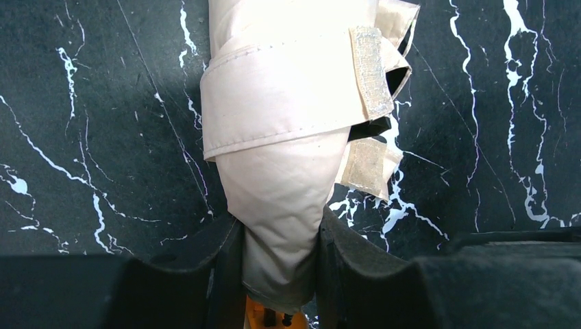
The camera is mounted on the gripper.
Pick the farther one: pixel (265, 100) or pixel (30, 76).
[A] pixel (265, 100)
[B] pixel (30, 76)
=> B
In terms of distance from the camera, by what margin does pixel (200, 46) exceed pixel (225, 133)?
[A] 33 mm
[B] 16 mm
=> A
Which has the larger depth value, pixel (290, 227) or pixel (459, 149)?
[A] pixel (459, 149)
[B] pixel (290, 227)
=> A
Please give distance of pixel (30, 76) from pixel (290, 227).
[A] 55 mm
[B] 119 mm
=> B
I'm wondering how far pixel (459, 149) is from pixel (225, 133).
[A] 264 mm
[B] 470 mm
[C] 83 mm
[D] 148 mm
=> D
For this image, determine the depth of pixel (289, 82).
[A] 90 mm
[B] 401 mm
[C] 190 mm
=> A
